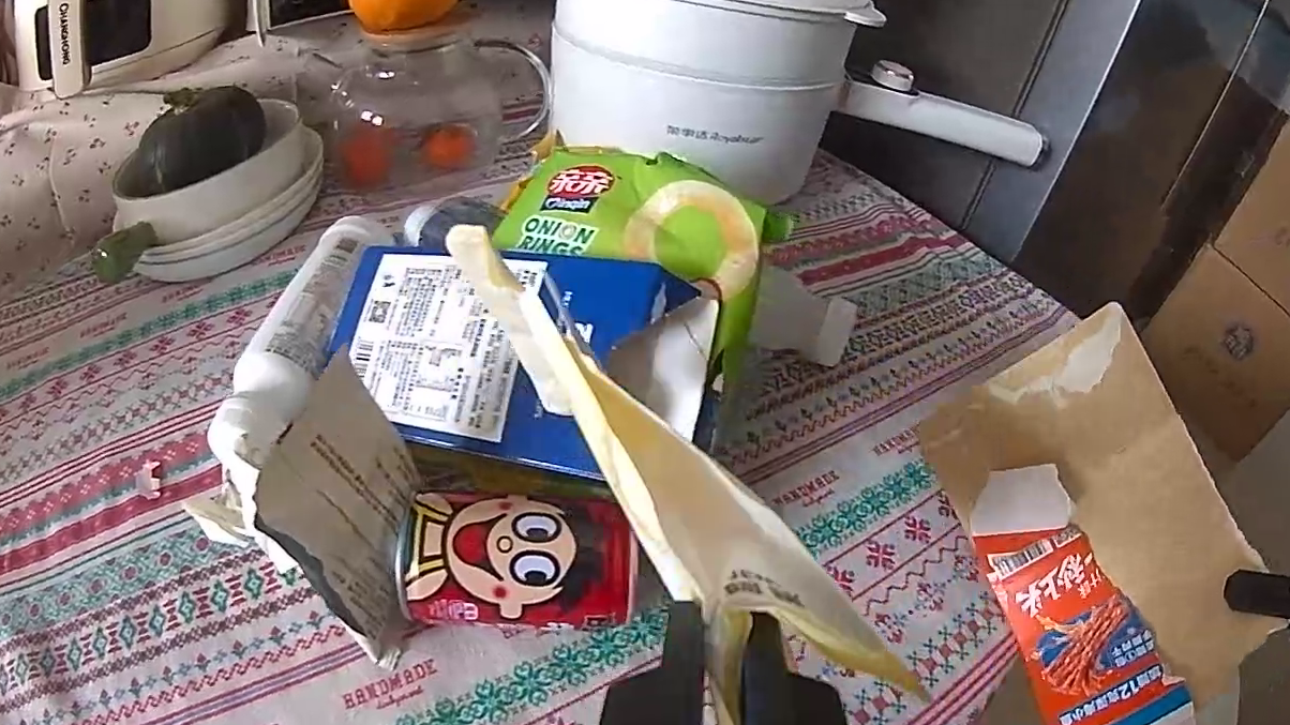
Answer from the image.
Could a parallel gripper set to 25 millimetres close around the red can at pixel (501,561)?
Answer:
No
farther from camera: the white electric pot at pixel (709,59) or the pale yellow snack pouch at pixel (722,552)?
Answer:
Looks like the white electric pot.
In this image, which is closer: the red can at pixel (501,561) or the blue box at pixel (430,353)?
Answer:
Closer: the red can
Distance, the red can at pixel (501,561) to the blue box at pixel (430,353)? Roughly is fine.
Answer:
It comes to 0.11 metres.
